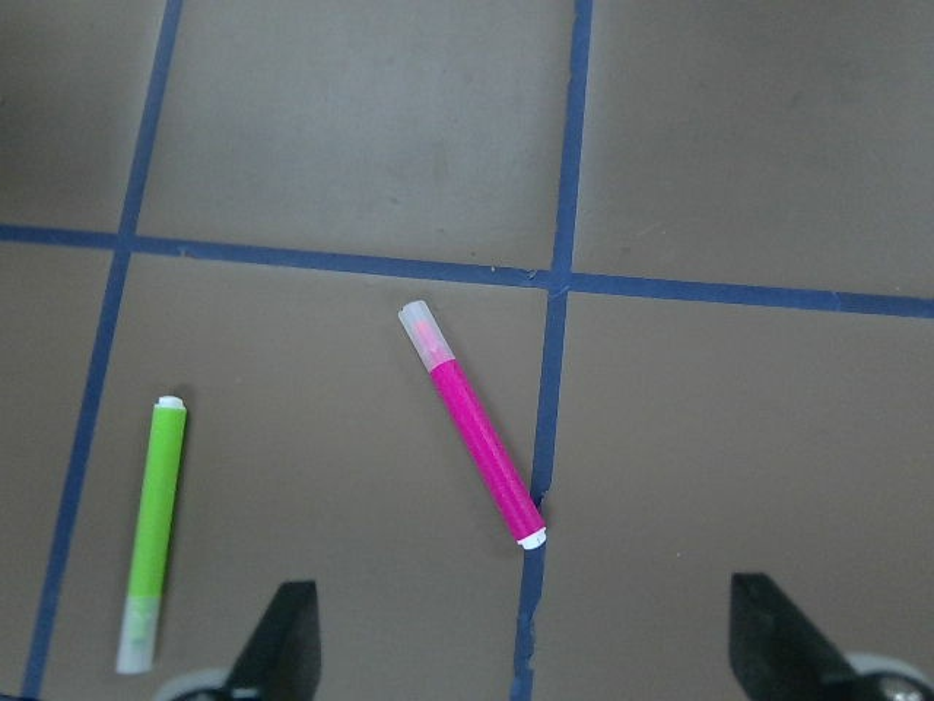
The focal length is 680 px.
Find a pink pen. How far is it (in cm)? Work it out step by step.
Pixel: (498, 470)
Endpoints: (408, 304), (537, 546)
Size in the image = √((537 - 408)² + (546 - 304)²) = 274 px
True size ≈ 13.3 cm
Distance from the camera = focal length · true size / size in the image = 680 · 13.3 / 274 = 33.0 cm
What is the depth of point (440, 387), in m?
0.335
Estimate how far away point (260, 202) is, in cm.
37.3
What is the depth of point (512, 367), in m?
0.343
